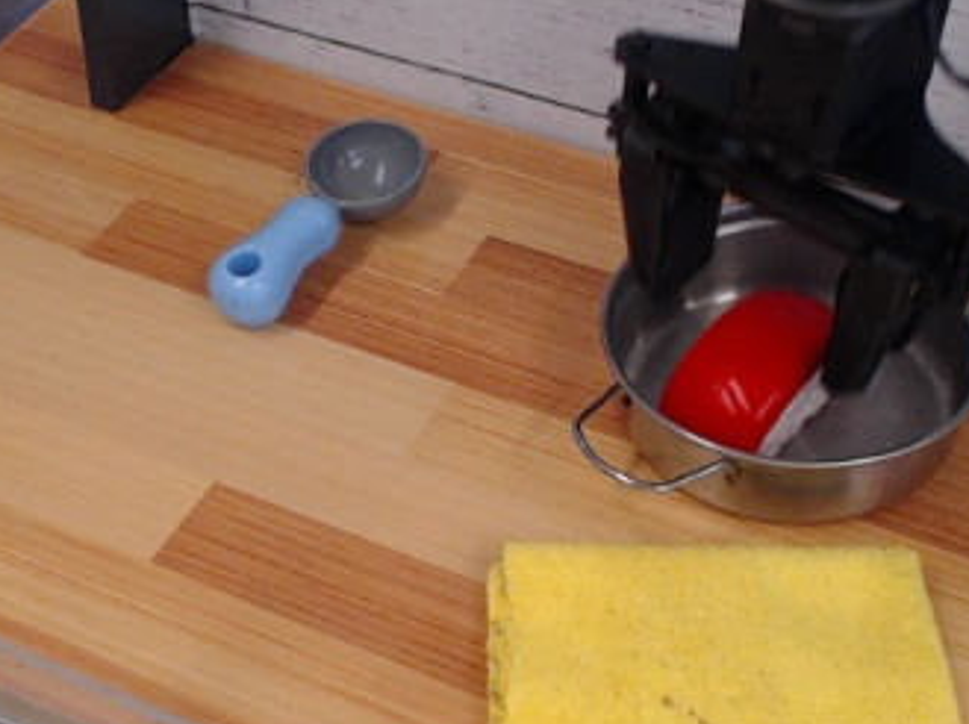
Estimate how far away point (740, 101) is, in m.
0.41
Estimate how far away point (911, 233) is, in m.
0.40
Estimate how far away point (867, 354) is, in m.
0.42
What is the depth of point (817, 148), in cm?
40.0
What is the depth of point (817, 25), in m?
0.38
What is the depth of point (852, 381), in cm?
43.4
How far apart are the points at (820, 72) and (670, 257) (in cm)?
8.3
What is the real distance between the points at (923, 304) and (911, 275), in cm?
3.6
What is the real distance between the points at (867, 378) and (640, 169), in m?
0.07
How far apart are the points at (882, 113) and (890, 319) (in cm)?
4.7
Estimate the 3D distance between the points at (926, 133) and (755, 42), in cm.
4.8
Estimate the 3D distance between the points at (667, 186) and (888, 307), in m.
0.06
